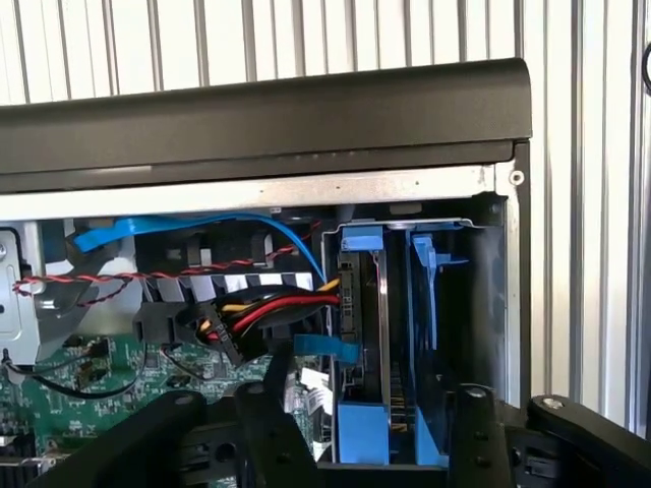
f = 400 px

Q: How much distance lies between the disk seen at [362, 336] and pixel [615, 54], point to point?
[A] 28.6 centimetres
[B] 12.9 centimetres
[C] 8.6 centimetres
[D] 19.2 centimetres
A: A
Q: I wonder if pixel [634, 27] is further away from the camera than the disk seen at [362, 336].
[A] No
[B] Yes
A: B
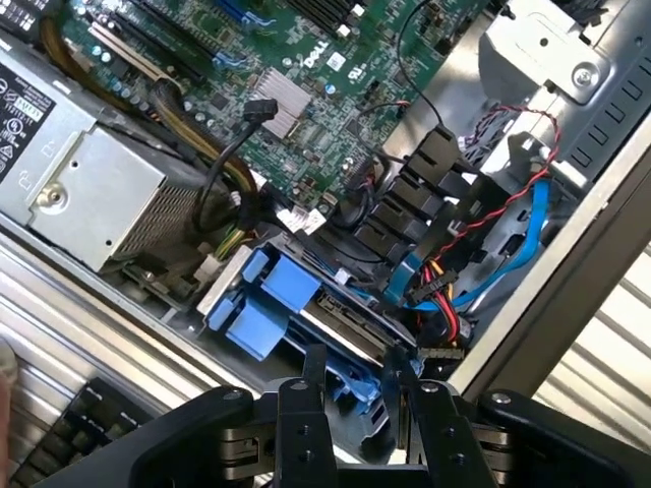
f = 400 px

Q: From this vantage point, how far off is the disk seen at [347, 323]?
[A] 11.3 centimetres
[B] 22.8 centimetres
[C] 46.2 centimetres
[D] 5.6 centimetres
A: B
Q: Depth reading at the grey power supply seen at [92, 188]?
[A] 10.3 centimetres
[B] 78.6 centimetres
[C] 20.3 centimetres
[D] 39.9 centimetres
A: C
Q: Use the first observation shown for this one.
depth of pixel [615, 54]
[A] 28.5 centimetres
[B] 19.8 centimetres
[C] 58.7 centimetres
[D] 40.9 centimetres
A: A
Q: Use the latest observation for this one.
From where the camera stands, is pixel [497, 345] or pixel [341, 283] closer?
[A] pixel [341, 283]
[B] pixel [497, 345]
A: B
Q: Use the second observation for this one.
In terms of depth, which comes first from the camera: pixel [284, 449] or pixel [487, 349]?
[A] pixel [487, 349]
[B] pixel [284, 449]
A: B
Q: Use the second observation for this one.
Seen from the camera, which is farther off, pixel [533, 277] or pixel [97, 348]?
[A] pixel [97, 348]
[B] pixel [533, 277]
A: A
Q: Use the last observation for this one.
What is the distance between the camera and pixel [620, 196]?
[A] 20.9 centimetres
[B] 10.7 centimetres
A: A
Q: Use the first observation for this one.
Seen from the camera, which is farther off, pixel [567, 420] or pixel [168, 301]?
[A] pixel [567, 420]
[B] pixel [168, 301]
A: B
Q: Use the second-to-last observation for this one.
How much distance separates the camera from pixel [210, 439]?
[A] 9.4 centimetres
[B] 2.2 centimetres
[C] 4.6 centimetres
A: A
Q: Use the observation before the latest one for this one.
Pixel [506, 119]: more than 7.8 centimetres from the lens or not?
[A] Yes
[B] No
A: A
